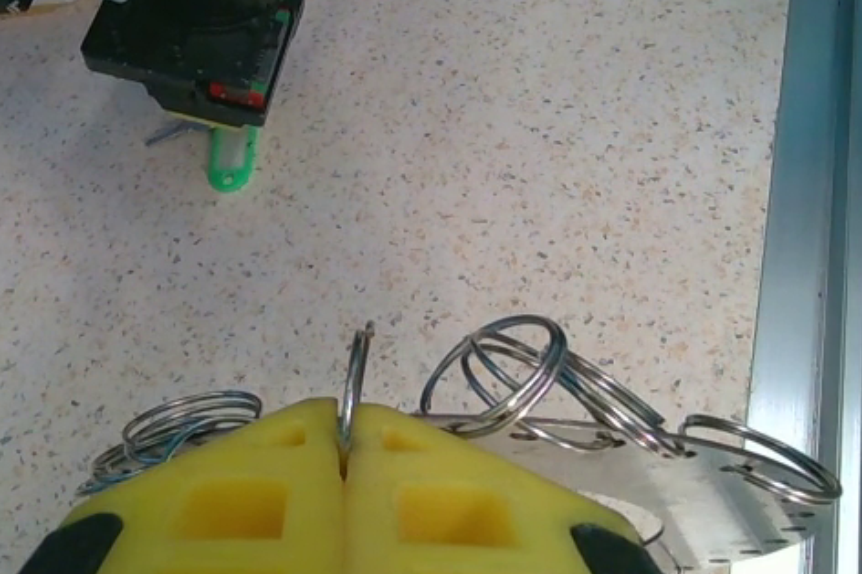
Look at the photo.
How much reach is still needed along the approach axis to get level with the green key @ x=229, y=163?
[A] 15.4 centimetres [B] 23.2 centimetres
[B] 23.2 centimetres
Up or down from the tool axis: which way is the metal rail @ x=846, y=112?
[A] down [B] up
[A] down
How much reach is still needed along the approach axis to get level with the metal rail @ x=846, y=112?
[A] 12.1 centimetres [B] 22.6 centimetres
[B] 22.6 centimetres
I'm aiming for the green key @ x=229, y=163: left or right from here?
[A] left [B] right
[A] left
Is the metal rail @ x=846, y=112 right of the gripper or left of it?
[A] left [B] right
[B] right
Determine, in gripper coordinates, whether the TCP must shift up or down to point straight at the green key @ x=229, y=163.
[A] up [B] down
[B] down
